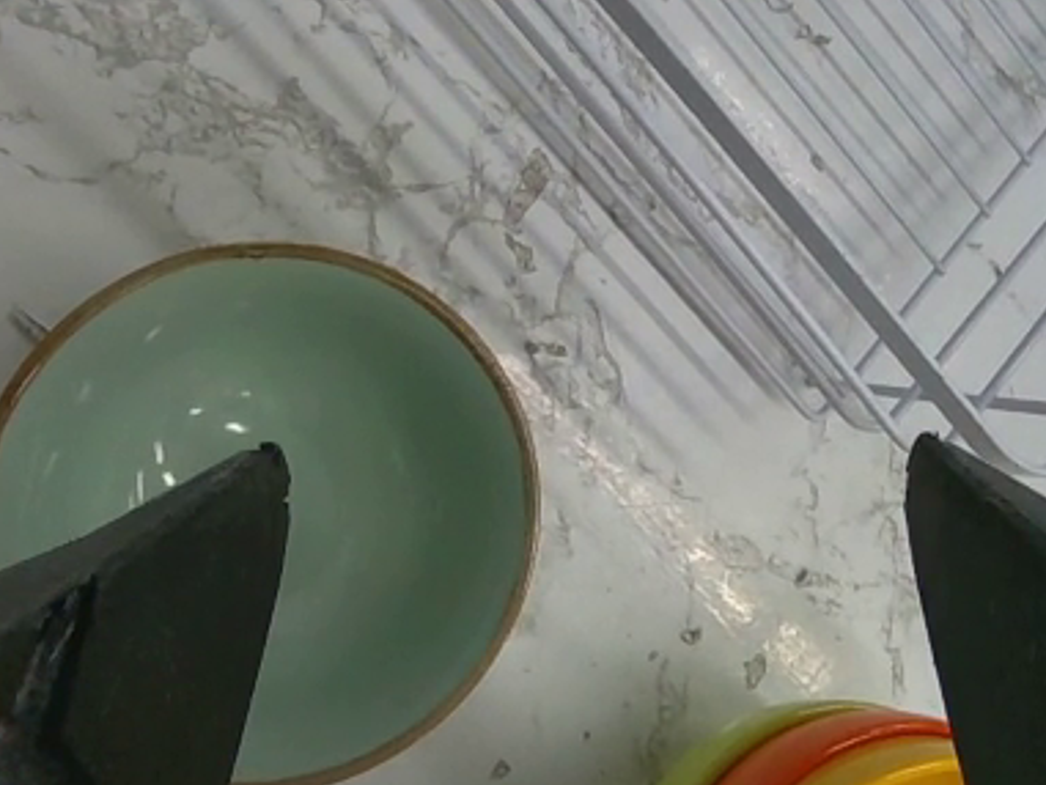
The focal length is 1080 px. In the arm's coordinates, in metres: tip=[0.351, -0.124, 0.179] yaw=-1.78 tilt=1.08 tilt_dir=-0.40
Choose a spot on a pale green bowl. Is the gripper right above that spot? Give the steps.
Pale green bowl: pixel (388, 498)
Going straight down, the gripper lands at: (431, 493)
Gap right in the picture ≈ -0.009 m
Gap up in the picture ≈ -0.002 m
Picture right, in the arm's axes = (cos(yaw), sin(yaw)) = (cos(-1.78), sin(-1.78)) = (-0.208, -0.978)
Picture up, in the arm's axes = (-sin(yaw), cos(yaw)) = (0.978, -0.208)
Move = gap right · picture right + gap up · picture up = -0.009 · (-0.208, -0.978) + (-0.002) · (0.978, -0.208) = (0.000, 0.009) m
New position = tip + move = (0.351, -0.124) + (0.000, 0.009) = (0.351, -0.115) m
Length of the move = √(0.000² + 0.009²) = 0.009 m
Lined up (within 0.02 m)? 0.009 < 0.02, so yes
